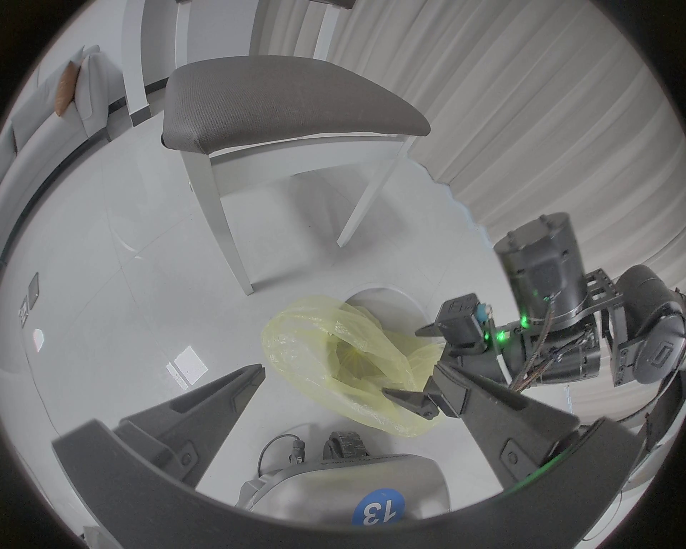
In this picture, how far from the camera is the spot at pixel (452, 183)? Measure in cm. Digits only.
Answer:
104.6
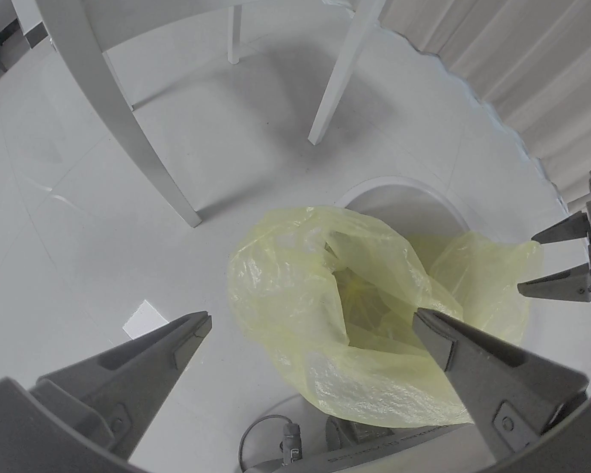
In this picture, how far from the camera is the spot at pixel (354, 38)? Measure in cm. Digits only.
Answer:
24.2
